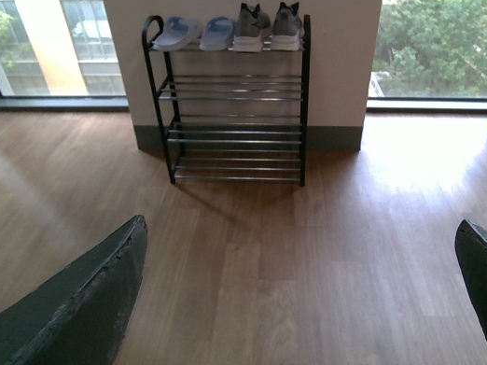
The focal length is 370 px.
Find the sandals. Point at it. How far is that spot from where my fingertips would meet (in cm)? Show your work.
Where the fingertips would meet: pixel (300, 228), depth ≈ 10.0 cm
Sandals: pixel (197, 33), depth ≈ 122.8 cm
Forward = object depth - fingertip depth = 122.8 - 10.0 = 112.8 cm
Right of the fingertips ≈ -25.4 cm
Down from the fingertips ≈ -39.4 cm
Distance = √(forward² + right² + down²) = √(112.8² + (-25.4)² + (-39.4)²) = 122.2 cm
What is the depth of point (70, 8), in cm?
163.8
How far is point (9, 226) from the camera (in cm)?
115.4
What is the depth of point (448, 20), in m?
1.614
